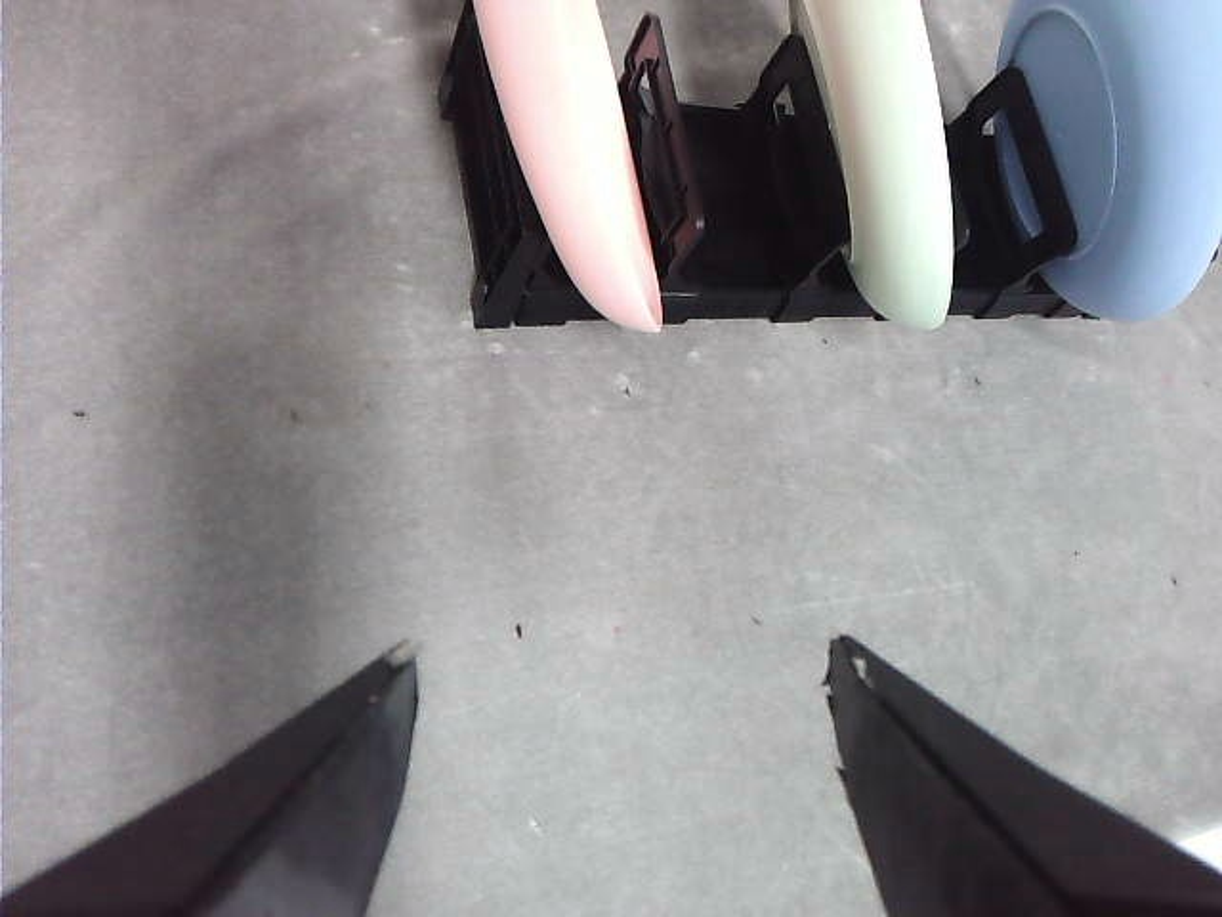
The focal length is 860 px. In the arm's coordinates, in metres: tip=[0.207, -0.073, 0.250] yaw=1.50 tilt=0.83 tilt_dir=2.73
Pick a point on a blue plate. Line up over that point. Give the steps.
Blue plate: at (1121, 71)
Going straight down, the gripper lands at: (414, 774)
Offset right in the picture ≈ 0.244 m
Offset up in the picture ≈ 0.272 m
Picture right, in the arm's axes = (cos(yaw), sin(yaw)) = (cos(1.50), sin(1.50)) = (0.071, 0.997)
Picture up, in the arm's axes = (-sin(yaw), cos(yaw)) = (-0.997, 0.071)
Move = offset right * picture right + offset up * picture up = 0.244 * (0.071, 0.997) + 0.272 * (-0.997, 0.071) = (-0.254, 0.263) m
Goal = tip + move = (0.207, -0.073) + (-0.254, 0.263) = (-0.047, 0.190) m
Distance to move = sqrt((-0.254)^2 + 0.263^2) = 0.366 m
Lined up before moving (within 0.02 m)? 0.366 >= 0.02, so no
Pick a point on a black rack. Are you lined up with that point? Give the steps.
Black rack: at (739, 182)
Going straight down, the gripper lands at: (414, 774)
Offset right in the picture ≈ 0.138 m
Offset up in the picture ≈ 0.293 m
Picture right, in the arm's axes = (cos(yaw), sin(yaw)) = (cos(1.50), sin(1.50)) = (0.071, 0.997)
Picture up, in the arm's axes = (-sin(yaw), cos(yaw)) = (-0.997, 0.071)
Move = offset right * picture right + offset up * picture up = 0.138 * (0.071, 0.997) + 0.293 * (-0.997, 0.071) = (-0.282, 0.158) m
Goal = tip + move = (0.207, -0.073) + (-0.282, 0.158) = (-0.075, 0.085) m
Distance to move = sqrt((-0.282)^2 + 0.158^2) = 0.323 m
Lined up (within 0.02 m)? 0.323 >= 0.02, so no
